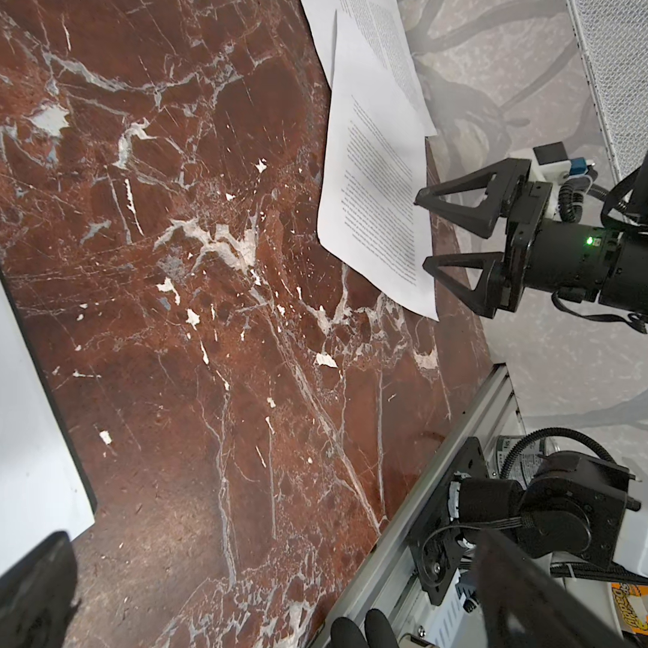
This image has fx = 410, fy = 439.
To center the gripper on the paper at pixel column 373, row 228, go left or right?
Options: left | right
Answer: right
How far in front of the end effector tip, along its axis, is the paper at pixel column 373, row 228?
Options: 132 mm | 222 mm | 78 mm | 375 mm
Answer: 375 mm
